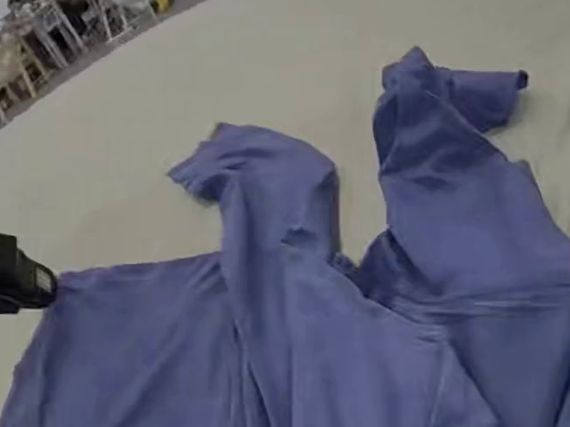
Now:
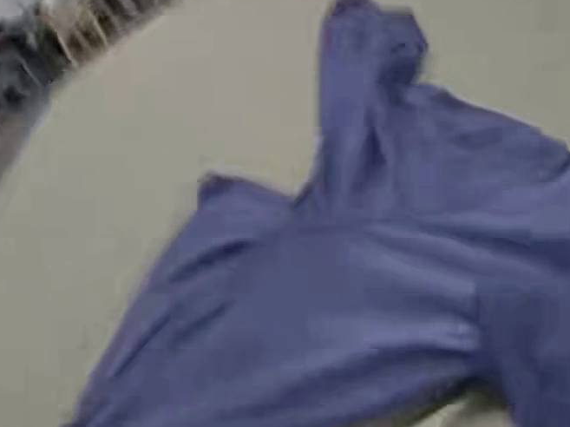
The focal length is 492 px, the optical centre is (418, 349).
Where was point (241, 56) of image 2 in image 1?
[142, 119]
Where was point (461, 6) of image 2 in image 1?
[361, 64]
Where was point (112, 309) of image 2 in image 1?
[0, 397]
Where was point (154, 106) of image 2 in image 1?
[57, 171]
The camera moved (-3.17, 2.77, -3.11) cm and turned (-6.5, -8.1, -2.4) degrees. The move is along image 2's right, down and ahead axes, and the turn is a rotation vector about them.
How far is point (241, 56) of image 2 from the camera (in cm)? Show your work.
Same point in image 1: (142, 119)
Lens distortion: too large to triangulate
Depth ~ 63.0 cm
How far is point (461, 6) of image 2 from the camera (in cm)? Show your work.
Same point in image 1: (361, 64)
Lens distortion: too large to triangulate
Depth ~ 47.2 cm
